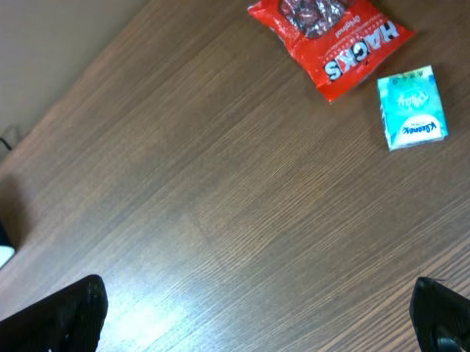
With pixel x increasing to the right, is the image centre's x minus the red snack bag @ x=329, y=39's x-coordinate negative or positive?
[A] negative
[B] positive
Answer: [A]
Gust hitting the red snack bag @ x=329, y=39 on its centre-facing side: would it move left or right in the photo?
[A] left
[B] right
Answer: [B]
